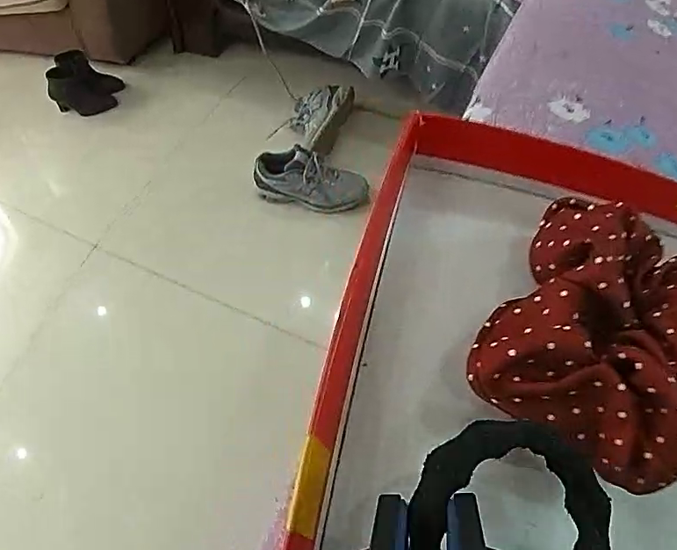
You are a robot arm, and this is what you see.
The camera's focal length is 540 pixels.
What's the camera depth reading for the spot at pixel column 314, row 358? Use cm. 101.0 centimeters
Say which is more distant from the camera: the spot at pixel column 607, row 377 or the spot at pixel column 304, row 95. the spot at pixel column 304, row 95
For this image, determine the depth of the spot at pixel column 288, row 242. Use cm. 115.9 centimeters
What is the Euclidean distance between the spot at pixel column 607, row 377 and the spot at pixel column 561, row 366? Use cm. 1.3 centimeters
dist the spot at pixel column 175, row 273 to the spot at pixel column 314, row 358? Use cm. 37.5 centimeters
